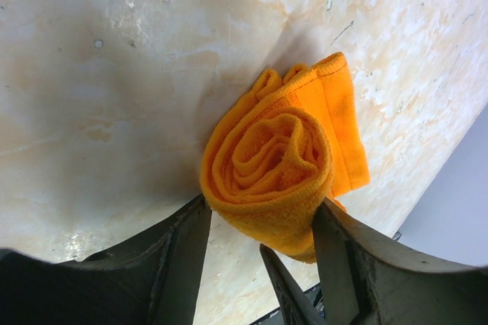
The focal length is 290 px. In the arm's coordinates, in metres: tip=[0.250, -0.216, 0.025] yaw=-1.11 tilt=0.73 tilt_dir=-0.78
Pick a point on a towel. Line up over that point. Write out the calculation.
Towel: at (284, 160)
Going straight down, the gripper lands at: (258, 200)
Gap right in the image: about -0.001 m
Gap up in the image: about 0.035 m
Image right, in the arm's axes = (cos(yaw), sin(yaw)) = (cos(-1.11), sin(-1.11)) = (0.445, -0.896)
Image up, in the arm's axes = (-sin(yaw), cos(yaw)) = (0.896, 0.445)
Move = gap right * image right + gap up * image up = -0.001 * (0.445, -0.896) + 0.035 * (0.896, 0.445) = (0.031, 0.016) m
Goal = tip + move = (0.250, -0.216) + (0.031, 0.016) = (0.281, -0.200) m
Length of the move = sqrt(0.031^2 + 0.016^2) = 0.035 m
Already lined up (within 0.02 m)? 0.035 >= 0.02, so no
